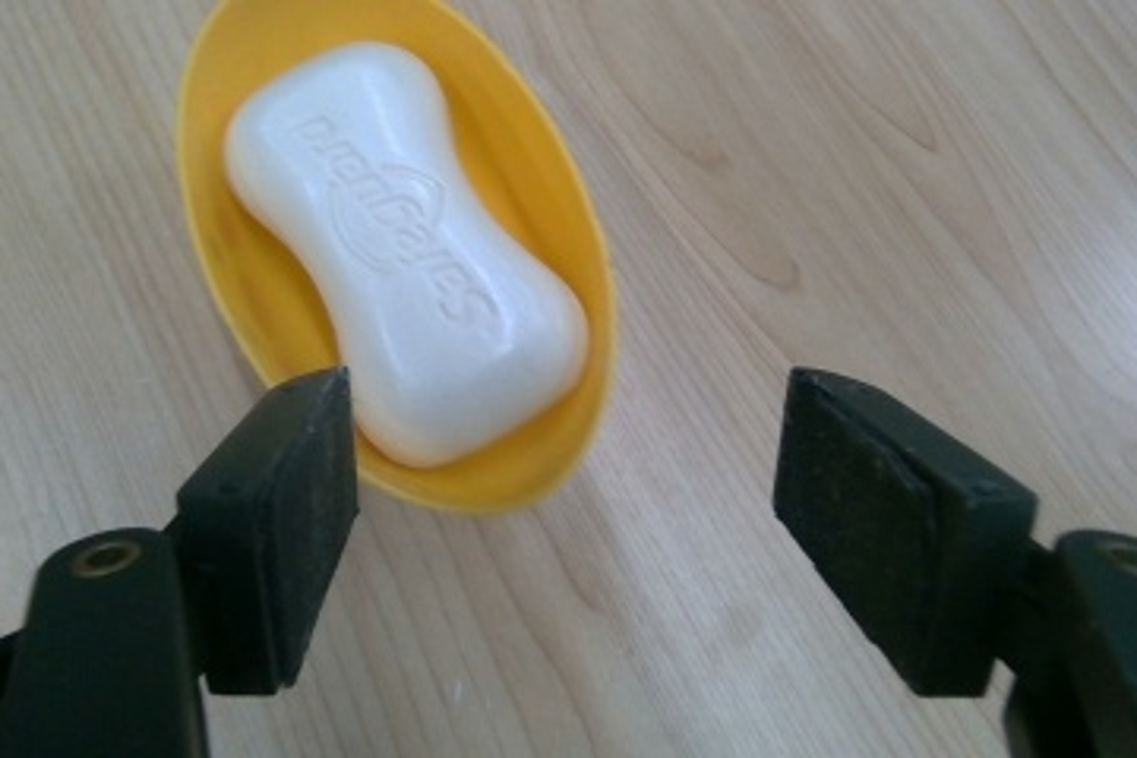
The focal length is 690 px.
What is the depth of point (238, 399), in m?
0.182
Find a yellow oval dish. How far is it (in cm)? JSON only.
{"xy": [260, 36], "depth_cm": 15.0}
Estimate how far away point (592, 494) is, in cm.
17.9
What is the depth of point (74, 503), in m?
0.175
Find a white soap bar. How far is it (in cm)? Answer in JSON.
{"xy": [456, 317], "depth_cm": 13.0}
